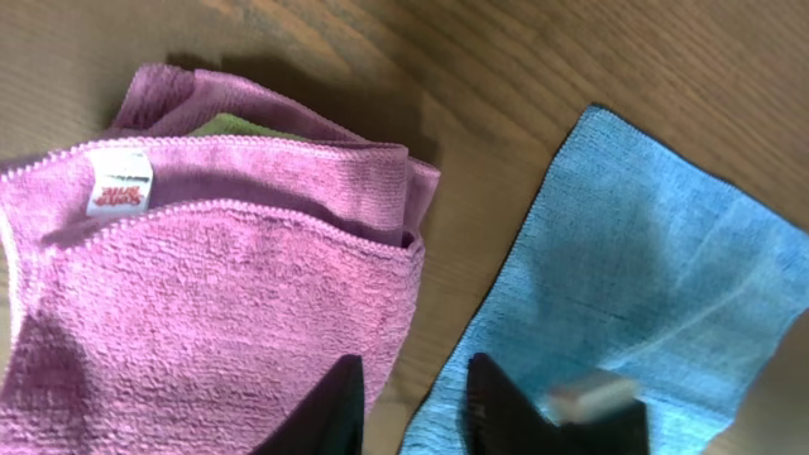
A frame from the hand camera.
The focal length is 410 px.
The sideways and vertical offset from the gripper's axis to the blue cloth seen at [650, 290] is 19.2 centimetres to the right and 11.3 centimetres down.
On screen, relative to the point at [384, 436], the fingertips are higher.
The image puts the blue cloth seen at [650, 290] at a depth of 32.1 centimetres.
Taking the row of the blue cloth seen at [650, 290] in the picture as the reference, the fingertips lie below it.
